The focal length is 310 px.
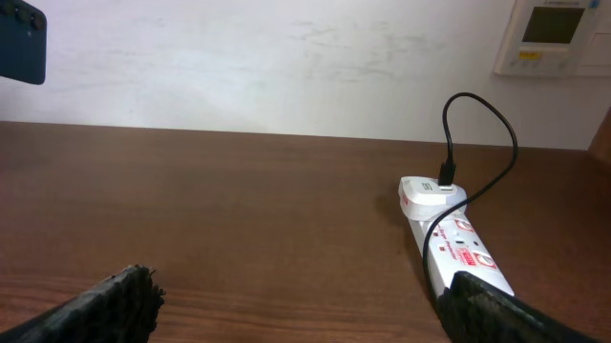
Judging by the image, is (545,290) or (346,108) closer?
(545,290)

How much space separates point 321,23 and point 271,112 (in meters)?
0.185

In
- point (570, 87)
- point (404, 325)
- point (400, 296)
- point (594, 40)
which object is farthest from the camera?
point (570, 87)

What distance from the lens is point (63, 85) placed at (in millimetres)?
595

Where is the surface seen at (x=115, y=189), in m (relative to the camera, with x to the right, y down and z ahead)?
(-0.264, 0.026, 0.434)

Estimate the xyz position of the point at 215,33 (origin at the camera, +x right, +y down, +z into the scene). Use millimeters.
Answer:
(-153, -240, 541)

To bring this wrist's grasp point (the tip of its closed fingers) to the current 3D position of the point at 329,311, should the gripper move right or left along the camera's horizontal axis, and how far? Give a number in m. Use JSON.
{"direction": "right", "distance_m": 0.025}

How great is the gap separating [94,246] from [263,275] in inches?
7.46

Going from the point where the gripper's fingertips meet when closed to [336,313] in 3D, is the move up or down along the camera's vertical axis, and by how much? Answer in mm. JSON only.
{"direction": "down", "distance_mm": 93}

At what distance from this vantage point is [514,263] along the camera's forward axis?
1.116ft

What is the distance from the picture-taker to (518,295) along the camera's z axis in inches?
11.87

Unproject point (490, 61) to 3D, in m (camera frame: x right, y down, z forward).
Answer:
(0.333, -0.194, 0.546)

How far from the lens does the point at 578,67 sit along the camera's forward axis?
533mm

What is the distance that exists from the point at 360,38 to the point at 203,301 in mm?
473

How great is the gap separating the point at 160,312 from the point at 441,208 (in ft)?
0.989

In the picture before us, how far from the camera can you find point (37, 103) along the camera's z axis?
2.014 ft

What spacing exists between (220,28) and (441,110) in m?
0.435

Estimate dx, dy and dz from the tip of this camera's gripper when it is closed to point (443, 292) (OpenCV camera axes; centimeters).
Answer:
(12.8, 7.7, 18.5)

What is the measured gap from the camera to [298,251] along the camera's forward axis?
34.3 cm

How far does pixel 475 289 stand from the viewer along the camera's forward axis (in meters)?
0.080

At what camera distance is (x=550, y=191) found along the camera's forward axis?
0.480 m

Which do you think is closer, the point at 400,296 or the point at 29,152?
the point at 400,296

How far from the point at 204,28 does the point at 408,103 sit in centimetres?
39.4

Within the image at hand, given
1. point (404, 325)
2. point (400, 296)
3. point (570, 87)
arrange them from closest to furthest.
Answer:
1. point (404, 325)
2. point (400, 296)
3. point (570, 87)

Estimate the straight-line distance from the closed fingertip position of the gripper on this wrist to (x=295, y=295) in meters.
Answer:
0.213

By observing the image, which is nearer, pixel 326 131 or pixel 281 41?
pixel 281 41

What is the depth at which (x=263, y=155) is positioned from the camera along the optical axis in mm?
543
